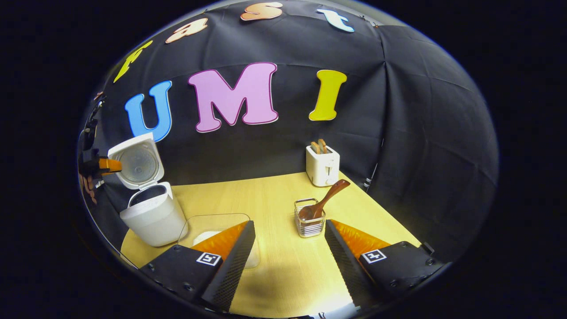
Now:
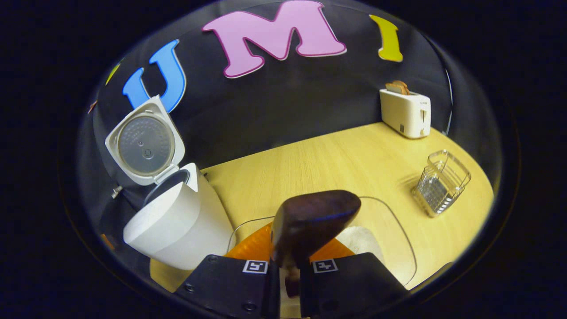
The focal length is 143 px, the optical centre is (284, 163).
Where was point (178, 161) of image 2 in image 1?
[158, 179]
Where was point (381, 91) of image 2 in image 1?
[306, 148]
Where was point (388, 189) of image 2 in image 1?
[281, 217]
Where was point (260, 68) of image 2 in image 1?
[217, 129]
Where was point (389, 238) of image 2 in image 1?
[271, 244]
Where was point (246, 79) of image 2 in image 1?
[209, 133]
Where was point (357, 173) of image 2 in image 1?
[265, 206]
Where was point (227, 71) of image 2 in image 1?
[198, 127]
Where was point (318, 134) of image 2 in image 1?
[253, 176]
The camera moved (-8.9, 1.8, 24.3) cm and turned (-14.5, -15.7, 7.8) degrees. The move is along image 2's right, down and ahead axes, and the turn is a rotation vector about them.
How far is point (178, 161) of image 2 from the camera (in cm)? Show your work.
In image 1: (158, 179)
Lens distortion: too large to triangulate
Depth ≈ 31.7 cm
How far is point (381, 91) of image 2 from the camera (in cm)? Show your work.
In image 1: (306, 148)
Lens distortion: too large to triangulate
Depth ≈ 38.7 cm
